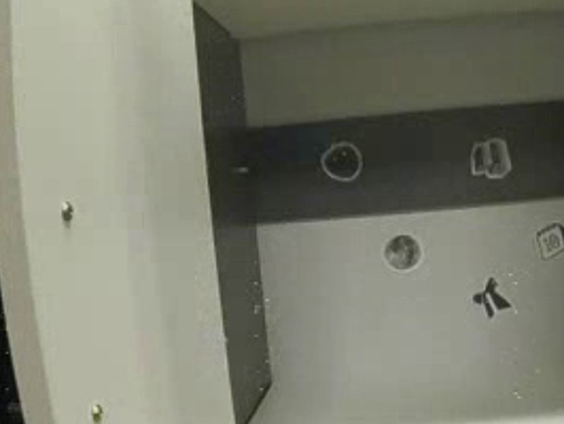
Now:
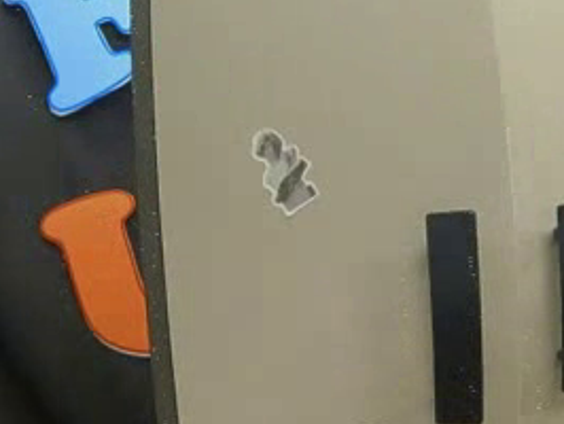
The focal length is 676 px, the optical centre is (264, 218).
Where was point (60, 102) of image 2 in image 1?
hidden
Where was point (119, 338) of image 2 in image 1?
hidden
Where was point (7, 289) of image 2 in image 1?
hidden
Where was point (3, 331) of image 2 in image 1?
hidden
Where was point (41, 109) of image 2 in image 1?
hidden
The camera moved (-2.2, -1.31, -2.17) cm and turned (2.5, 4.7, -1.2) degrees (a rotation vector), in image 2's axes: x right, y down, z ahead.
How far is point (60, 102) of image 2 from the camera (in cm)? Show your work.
Same point in image 1: hidden, so can't triangulate
Depth: about 107.7 cm
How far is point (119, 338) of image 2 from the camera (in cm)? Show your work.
Same point in image 1: hidden, so can't triangulate
Depth: about 106.7 cm
